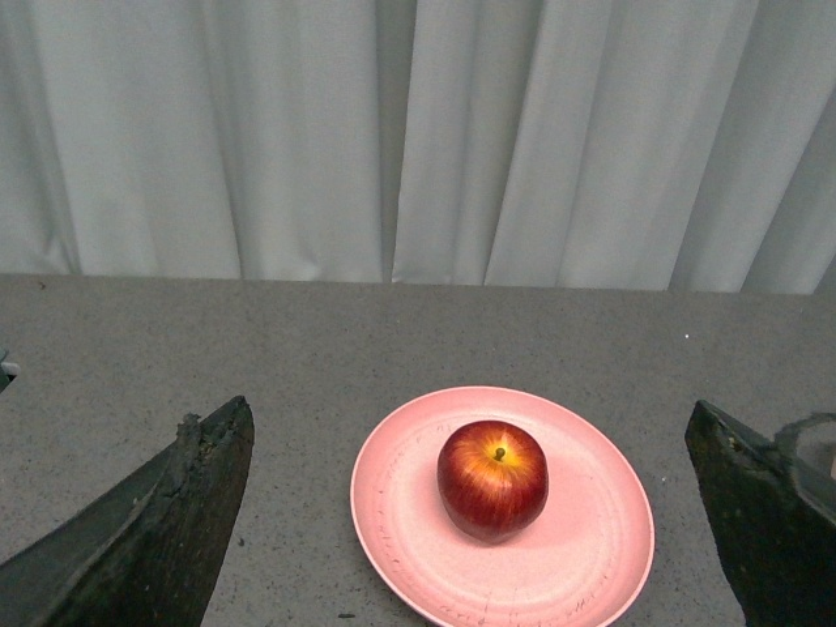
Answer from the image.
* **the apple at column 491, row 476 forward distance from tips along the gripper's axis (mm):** 174
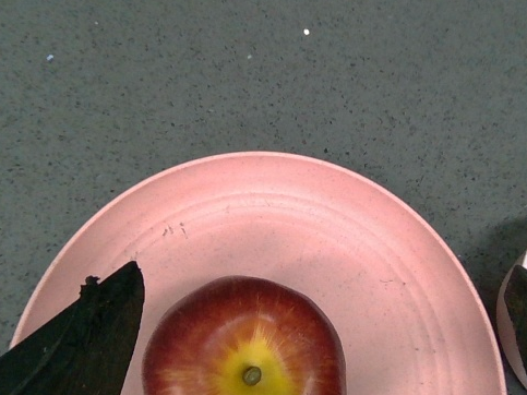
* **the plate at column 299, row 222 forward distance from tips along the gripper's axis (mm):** 128
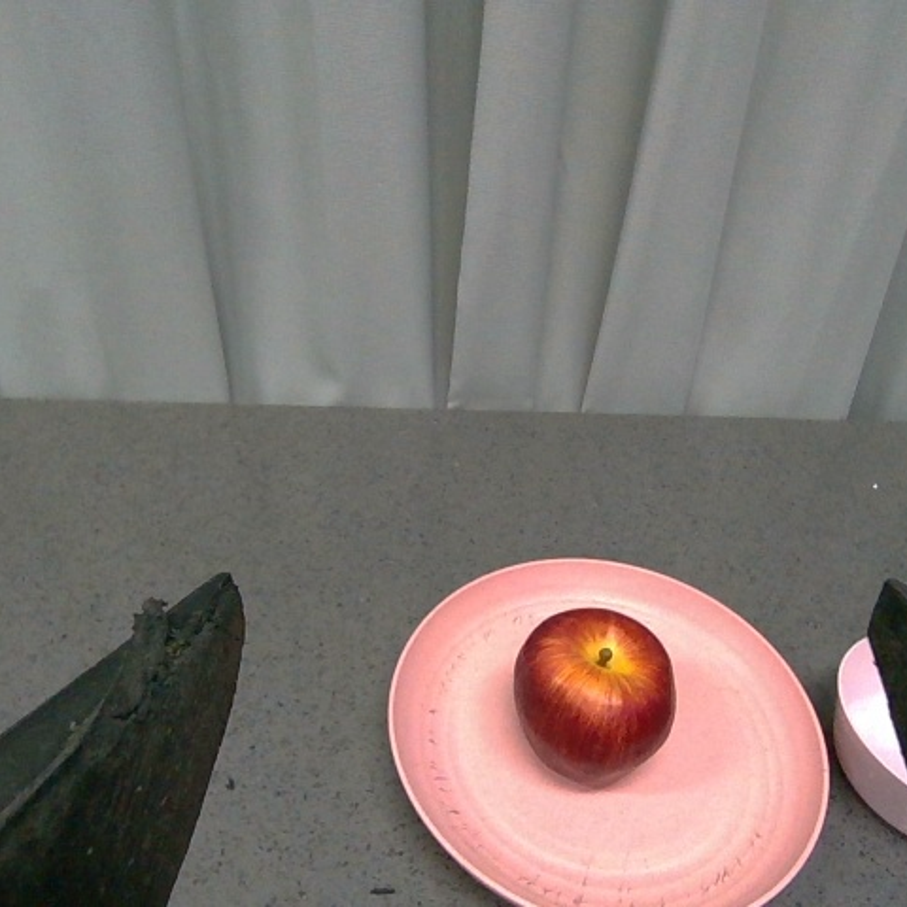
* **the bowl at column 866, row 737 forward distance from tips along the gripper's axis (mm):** 198
